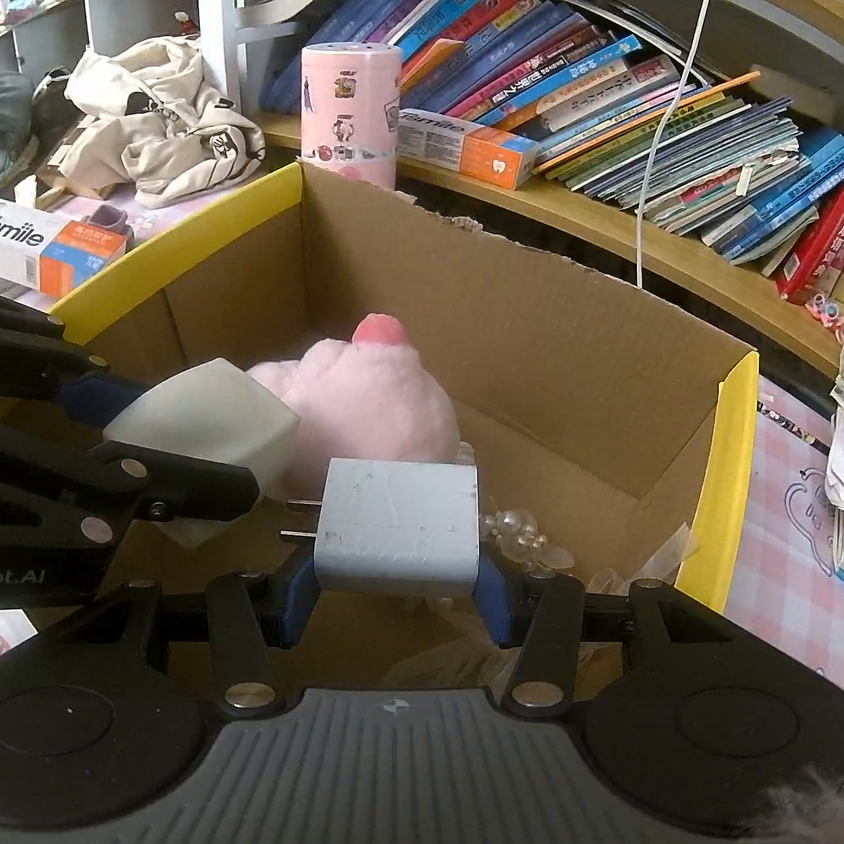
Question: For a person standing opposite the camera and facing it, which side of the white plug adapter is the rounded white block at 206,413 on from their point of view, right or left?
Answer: right

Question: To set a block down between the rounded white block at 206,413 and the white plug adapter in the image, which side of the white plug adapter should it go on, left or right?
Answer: left

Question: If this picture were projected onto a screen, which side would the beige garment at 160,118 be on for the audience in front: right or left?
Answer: left

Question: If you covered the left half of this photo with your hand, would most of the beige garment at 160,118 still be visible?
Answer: no

